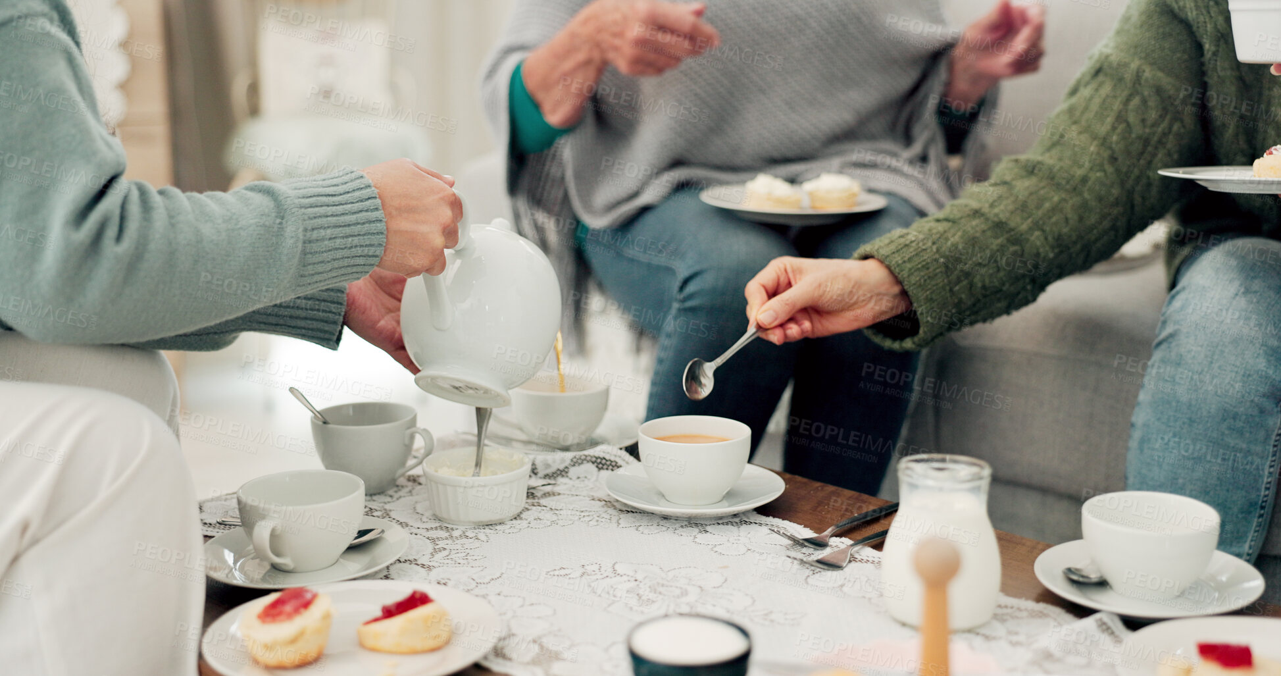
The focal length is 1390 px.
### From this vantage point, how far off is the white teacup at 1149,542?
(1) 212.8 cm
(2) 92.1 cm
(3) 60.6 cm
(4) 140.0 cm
2

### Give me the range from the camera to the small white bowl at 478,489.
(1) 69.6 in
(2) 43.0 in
2

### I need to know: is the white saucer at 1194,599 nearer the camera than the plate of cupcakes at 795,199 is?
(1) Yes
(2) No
1

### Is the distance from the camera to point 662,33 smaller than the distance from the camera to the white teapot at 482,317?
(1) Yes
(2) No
2

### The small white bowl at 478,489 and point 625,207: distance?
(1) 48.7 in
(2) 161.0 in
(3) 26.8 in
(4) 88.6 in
3

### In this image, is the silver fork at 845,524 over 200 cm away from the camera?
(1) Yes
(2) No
2

